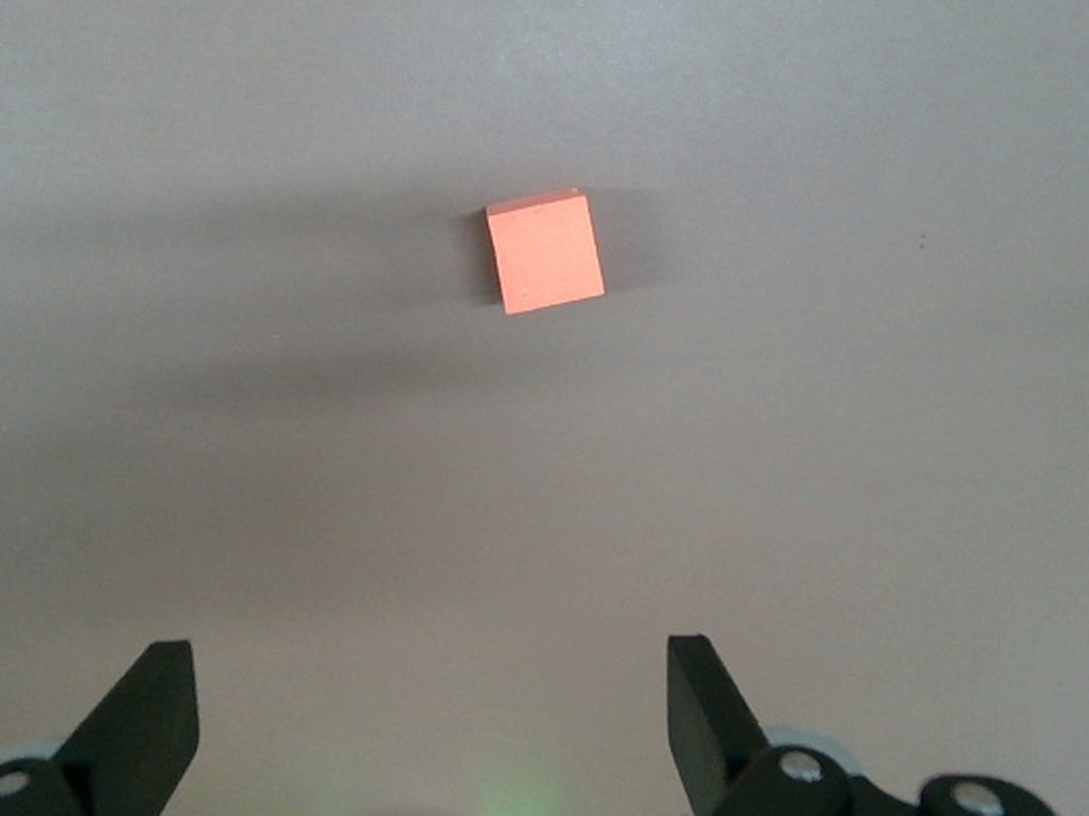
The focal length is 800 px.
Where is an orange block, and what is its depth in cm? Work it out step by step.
Location: (543, 235)
Endpoints: (534, 195), (556, 303)
Size in pixels = √((556 − 534)² + (303 − 195)²) = 110 px
Actual size ≈ 6.3 cm
Depth = focal length × actual size ÷ size in pixels = 800 × 6.3 ÷ 110 = 45.8 cm
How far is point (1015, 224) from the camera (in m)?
0.514
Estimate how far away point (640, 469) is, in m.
0.568
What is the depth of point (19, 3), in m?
0.481
